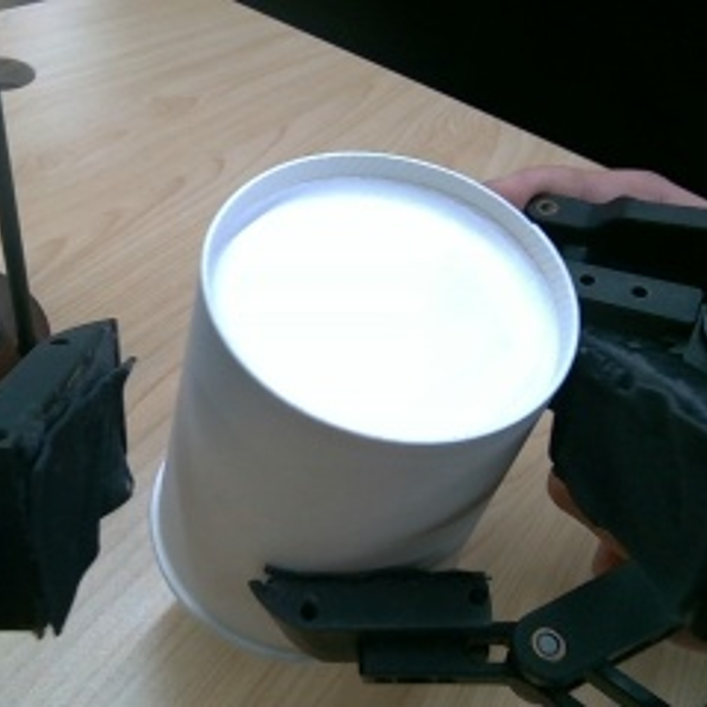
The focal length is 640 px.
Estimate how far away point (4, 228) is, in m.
0.203
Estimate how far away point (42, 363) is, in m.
0.088
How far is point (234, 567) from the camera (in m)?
0.121
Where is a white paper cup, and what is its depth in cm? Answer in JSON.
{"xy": [387, 325], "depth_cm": 9.8}
